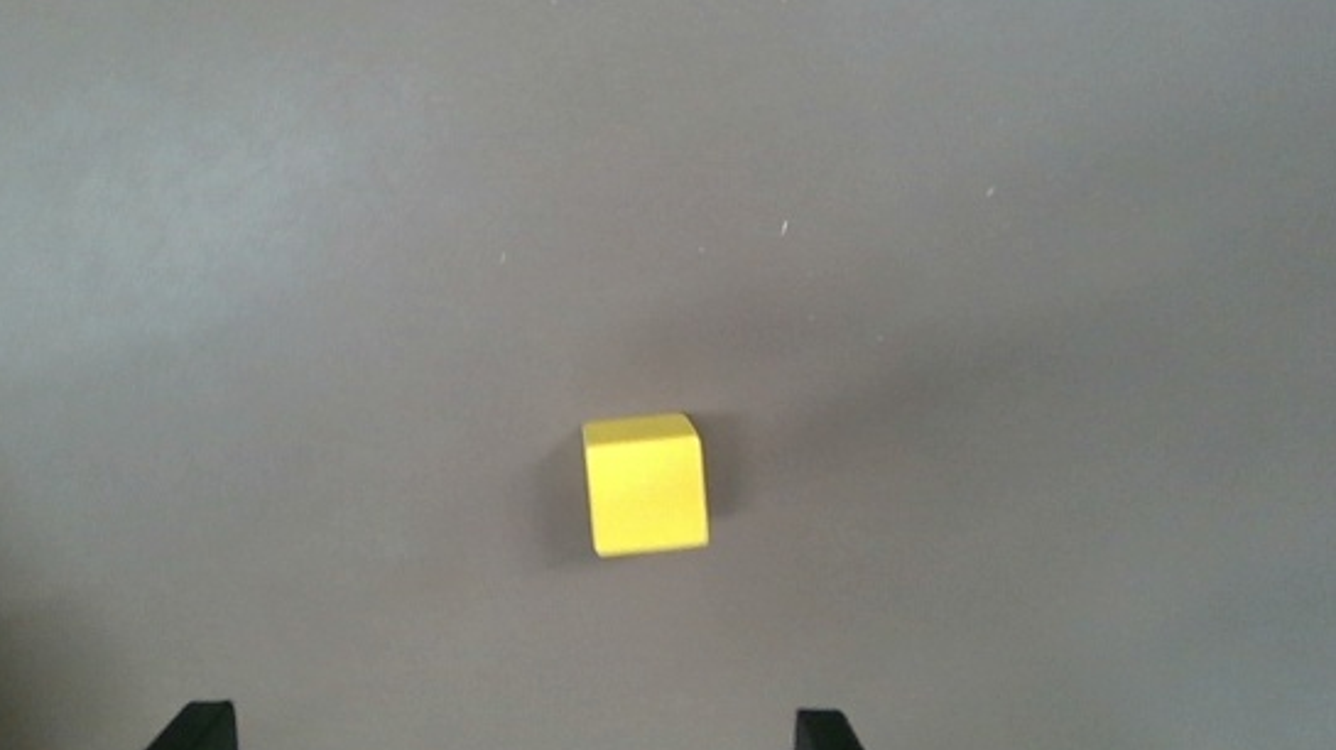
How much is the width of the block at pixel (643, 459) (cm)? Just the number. 4.8
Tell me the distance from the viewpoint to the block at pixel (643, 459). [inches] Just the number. 16.0
